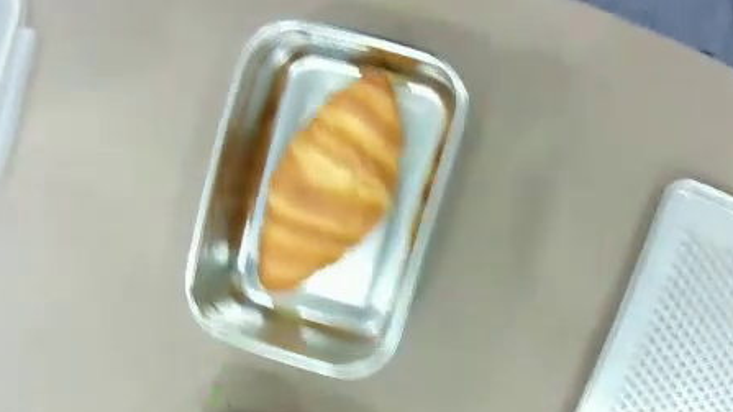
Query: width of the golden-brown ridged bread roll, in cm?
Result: 6.8 centimeters
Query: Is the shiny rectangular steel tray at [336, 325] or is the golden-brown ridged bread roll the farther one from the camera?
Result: the shiny rectangular steel tray
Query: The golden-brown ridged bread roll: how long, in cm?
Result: 12.3 centimeters
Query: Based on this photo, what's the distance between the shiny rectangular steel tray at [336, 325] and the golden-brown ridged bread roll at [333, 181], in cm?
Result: 10.4 centimeters
